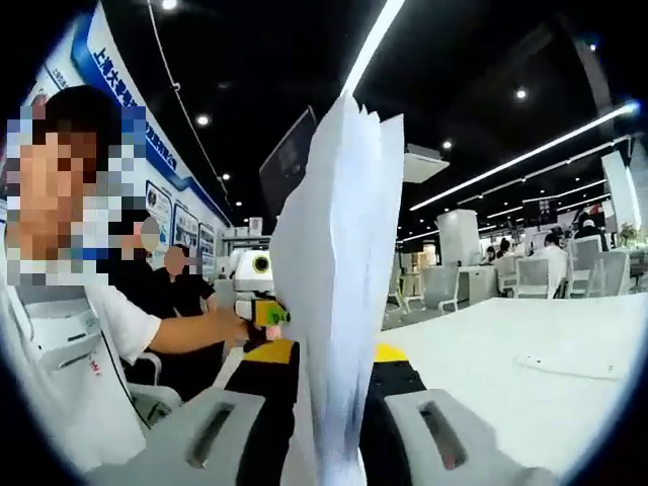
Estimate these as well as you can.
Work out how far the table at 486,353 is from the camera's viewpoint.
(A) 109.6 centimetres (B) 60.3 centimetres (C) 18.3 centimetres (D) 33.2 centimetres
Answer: (D)
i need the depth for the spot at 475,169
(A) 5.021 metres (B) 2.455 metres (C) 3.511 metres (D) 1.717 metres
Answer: (C)
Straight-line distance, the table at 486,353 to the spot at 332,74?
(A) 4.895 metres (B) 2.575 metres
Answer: (B)
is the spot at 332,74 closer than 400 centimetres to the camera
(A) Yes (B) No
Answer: (A)
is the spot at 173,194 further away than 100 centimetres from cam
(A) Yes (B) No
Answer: (A)
